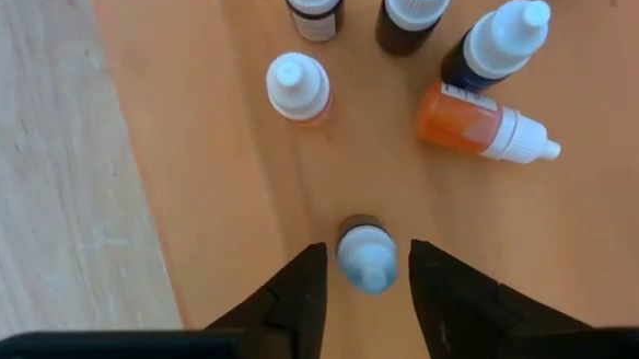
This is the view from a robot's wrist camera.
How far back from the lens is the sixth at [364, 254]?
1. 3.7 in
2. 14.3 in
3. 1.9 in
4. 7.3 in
1. 3.7 in
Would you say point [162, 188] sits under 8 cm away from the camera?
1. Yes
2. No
2. No
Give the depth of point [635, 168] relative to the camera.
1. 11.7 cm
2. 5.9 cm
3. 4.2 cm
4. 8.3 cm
1. 11.7 cm
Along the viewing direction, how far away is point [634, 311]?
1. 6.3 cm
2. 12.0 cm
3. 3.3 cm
2. 12.0 cm
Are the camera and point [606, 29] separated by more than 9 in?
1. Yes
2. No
2. No
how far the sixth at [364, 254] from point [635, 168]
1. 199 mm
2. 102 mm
2. 102 mm
